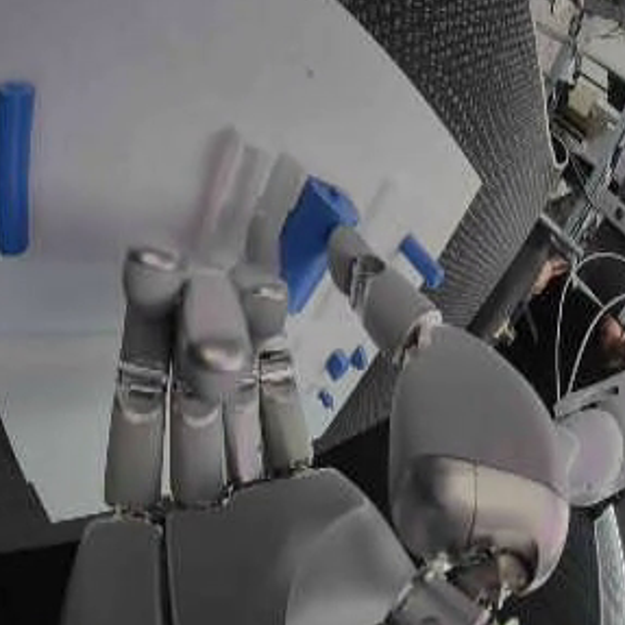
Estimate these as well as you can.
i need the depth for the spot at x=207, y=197 13.2 centimeters
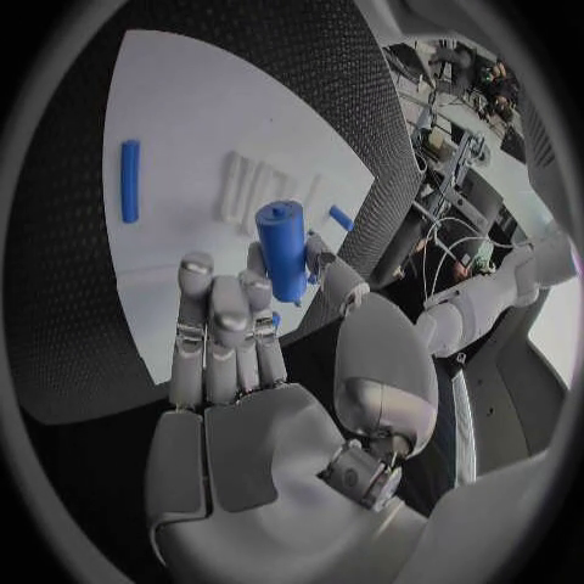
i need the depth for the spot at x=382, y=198 34.0 centimeters
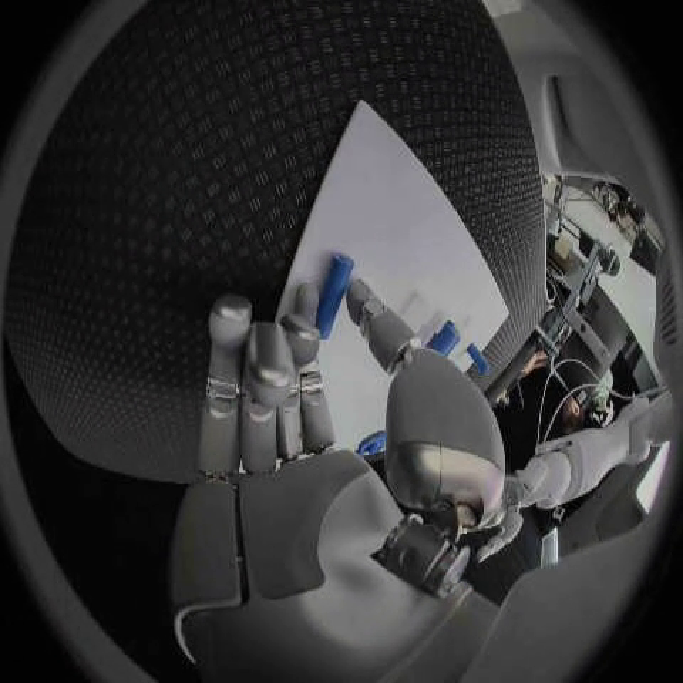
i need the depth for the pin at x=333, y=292 12.8 centimeters
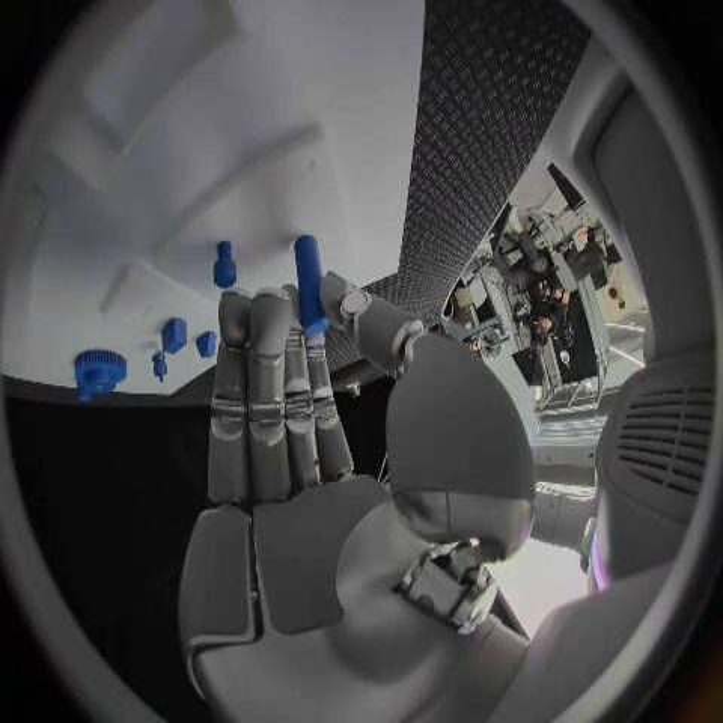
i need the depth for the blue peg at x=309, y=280 11.5 centimeters
